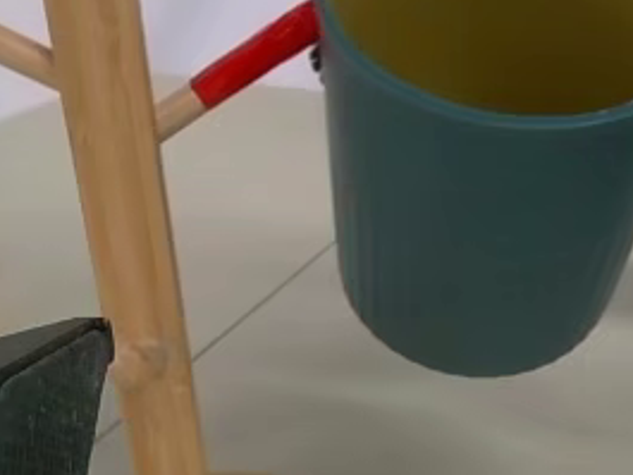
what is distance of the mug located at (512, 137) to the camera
18 cm.
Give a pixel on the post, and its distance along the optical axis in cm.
(113, 161), 23 cm
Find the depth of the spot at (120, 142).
23 cm.
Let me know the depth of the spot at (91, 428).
9 cm.
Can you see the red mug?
No.
